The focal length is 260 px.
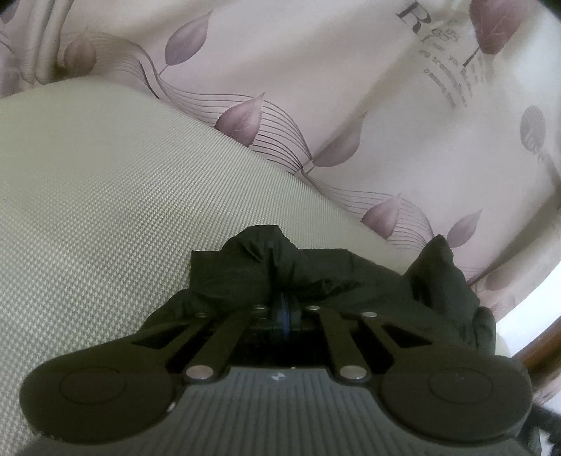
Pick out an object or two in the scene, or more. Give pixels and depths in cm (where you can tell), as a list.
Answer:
- leaf-print curtain [351,88]: 27.5 cm
- garment [316,277]

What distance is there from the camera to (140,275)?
0.135m

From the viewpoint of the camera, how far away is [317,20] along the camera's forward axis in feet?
0.756

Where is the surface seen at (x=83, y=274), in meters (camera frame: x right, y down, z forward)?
(-0.105, 0.022, 0.112)

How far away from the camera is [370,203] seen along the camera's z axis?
360 mm

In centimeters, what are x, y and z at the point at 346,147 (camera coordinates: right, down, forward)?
(8.6, -10.5, 29.7)

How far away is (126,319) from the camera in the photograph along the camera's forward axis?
11.3 centimetres

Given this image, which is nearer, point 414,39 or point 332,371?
point 332,371

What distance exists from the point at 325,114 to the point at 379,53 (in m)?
0.111

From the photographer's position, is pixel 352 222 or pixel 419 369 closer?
pixel 419 369

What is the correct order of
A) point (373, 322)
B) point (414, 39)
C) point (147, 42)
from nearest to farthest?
1. point (373, 322)
2. point (414, 39)
3. point (147, 42)

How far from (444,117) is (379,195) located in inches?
5.78

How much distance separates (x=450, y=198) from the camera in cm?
33.2

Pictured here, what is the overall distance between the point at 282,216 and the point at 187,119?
0.601 feet

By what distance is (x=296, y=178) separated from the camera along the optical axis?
343 mm

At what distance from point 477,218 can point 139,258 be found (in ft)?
1.541

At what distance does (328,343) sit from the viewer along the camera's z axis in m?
0.076

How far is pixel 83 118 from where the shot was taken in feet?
0.637
